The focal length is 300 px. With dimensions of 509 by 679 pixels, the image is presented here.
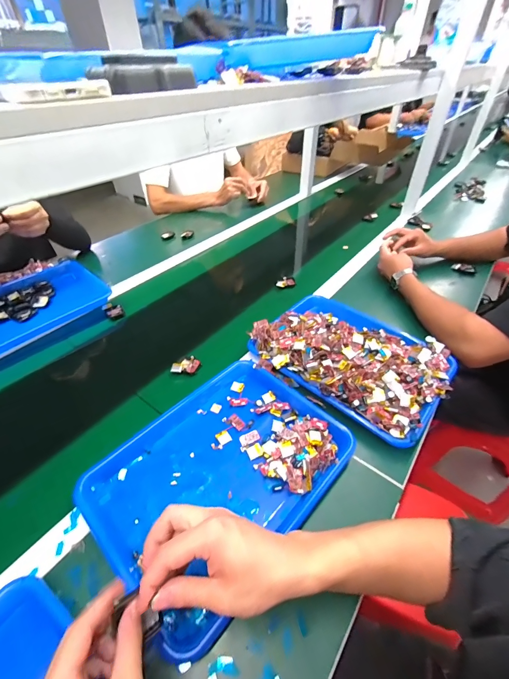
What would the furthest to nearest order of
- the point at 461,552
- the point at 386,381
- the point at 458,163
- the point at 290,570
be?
the point at 458,163, the point at 386,381, the point at 461,552, the point at 290,570

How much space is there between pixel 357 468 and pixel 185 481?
9.82 inches

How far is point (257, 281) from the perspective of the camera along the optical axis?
168.5 cm

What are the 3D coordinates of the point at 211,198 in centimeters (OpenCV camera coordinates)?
(-16.1, -52.7, 112.8)

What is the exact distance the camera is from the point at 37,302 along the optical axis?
0.696 m

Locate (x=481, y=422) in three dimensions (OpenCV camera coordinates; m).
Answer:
(0.575, 0.209, 0.765)

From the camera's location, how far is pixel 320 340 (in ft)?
1.715

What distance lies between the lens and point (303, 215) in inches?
52.82

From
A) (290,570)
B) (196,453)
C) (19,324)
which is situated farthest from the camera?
(19,324)

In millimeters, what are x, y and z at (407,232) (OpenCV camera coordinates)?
(407, -284, 807)

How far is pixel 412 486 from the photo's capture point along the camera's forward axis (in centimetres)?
71.2

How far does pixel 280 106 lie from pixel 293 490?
20.81 inches

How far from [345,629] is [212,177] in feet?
4.599

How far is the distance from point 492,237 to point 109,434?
1.023 m

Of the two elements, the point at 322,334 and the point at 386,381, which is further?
the point at 322,334

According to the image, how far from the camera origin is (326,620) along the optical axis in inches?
12.62

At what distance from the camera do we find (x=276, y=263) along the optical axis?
1.704 m

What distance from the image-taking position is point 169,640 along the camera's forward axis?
29.7 cm

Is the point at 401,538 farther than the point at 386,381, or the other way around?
the point at 386,381

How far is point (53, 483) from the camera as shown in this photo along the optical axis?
430 millimetres

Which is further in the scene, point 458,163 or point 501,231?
point 458,163

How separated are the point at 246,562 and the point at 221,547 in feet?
0.077

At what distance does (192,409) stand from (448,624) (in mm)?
393
